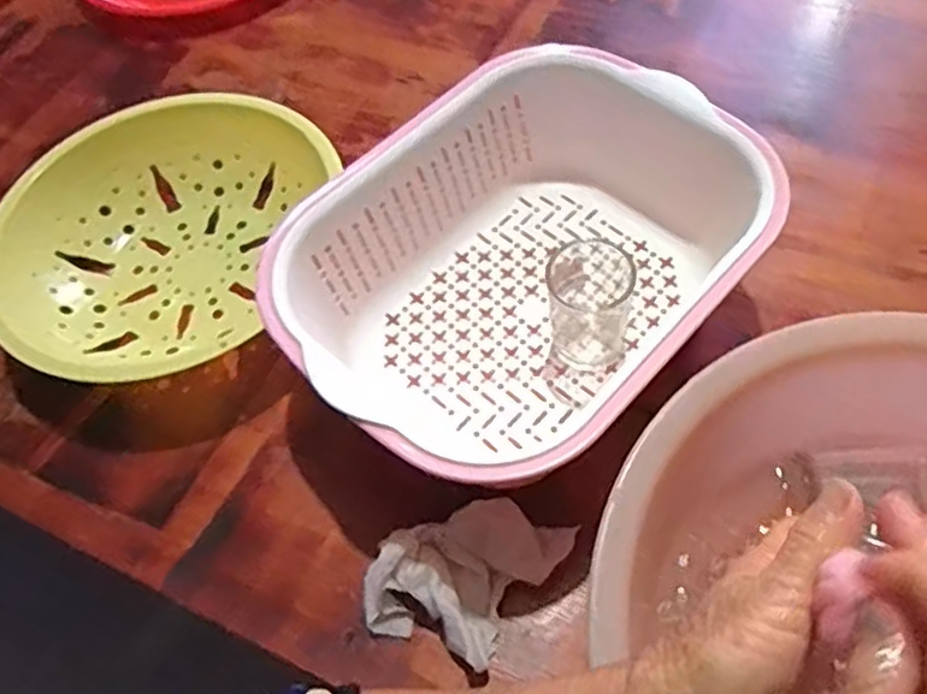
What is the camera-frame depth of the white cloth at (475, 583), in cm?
44.4
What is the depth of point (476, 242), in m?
0.45
